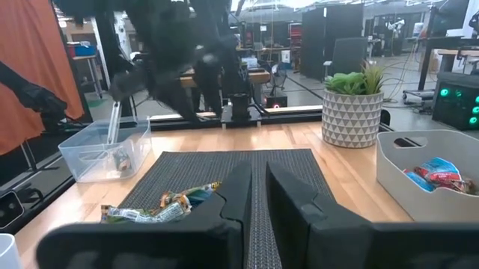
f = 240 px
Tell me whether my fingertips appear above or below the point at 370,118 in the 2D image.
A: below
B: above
A: below
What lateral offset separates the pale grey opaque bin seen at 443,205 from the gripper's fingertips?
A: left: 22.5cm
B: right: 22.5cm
B: right: 22.5cm
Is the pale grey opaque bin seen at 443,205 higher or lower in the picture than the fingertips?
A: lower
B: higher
A: lower
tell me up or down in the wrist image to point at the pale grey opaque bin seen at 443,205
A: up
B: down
B: down
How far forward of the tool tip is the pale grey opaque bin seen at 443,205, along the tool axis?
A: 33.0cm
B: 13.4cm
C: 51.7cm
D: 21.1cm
B: 13.4cm
